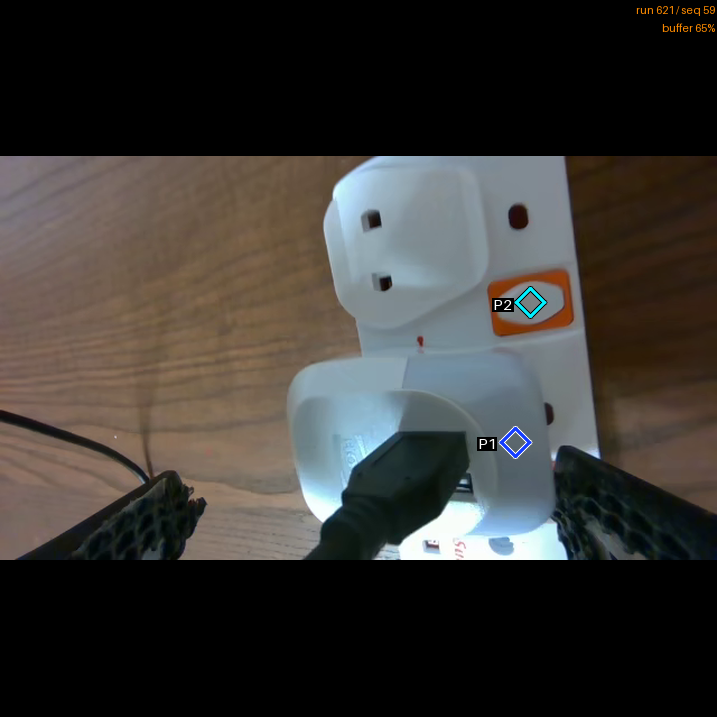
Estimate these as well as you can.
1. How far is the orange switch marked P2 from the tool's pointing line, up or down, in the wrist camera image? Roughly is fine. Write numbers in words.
forty-three millimetres up
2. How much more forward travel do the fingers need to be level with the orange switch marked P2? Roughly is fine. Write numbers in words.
twenty-four millimetres
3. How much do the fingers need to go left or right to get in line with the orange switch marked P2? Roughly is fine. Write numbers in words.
forty-eight millimetres right
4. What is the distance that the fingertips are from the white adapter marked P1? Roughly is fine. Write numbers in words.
forty-two millimetres
